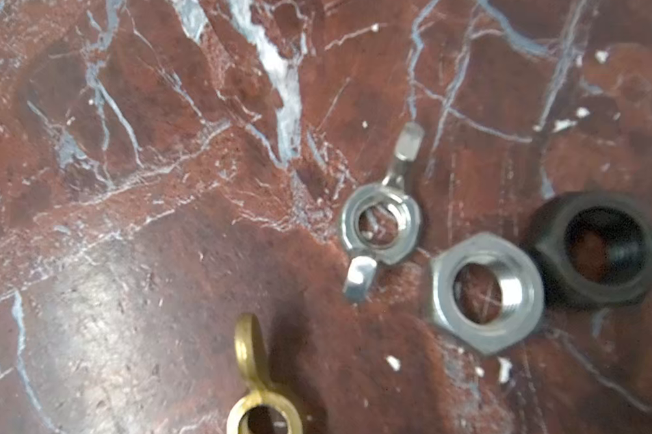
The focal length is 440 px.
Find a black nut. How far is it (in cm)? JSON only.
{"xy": [582, 217], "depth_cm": 9.9}
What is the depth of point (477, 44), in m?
0.12
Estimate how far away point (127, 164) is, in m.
0.13
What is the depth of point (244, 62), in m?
0.13
